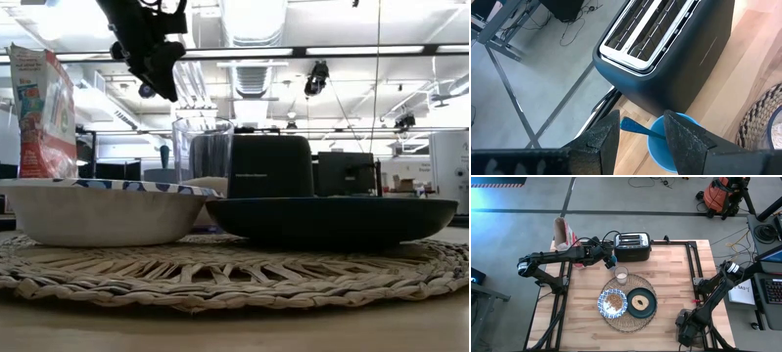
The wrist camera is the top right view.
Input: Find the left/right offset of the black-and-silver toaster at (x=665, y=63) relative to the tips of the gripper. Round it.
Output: right: 3 centimeters
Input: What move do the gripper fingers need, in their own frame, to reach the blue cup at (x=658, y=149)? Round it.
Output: right: 4 centimeters, down: 11 centimeters, forward: 10 centimeters
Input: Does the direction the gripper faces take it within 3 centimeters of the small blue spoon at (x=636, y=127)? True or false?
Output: false
